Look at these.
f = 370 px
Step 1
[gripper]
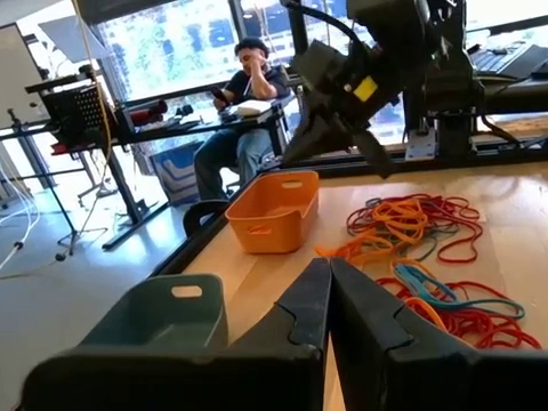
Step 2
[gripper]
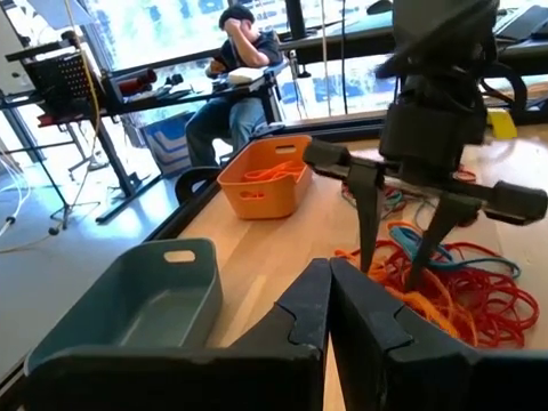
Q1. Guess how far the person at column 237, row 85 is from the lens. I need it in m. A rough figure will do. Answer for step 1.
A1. Estimated at 2.6 m.

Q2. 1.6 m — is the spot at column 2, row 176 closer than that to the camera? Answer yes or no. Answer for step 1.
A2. No.

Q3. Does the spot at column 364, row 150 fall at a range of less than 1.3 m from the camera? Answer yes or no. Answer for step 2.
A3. Yes.

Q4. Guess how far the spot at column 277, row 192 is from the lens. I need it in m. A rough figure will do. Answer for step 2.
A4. About 0.5 m.

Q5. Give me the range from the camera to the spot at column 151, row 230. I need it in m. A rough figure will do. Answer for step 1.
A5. Looks like 2.8 m.

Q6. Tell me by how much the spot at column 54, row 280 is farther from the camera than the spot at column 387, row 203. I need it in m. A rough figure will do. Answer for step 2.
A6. The spot at column 54, row 280 is 1.7 m farther back.

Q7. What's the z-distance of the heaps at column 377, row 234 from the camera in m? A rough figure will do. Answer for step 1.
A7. It's about 0.5 m away.

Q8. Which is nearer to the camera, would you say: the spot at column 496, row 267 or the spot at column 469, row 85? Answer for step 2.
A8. The spot at column 469, row 85, I think.

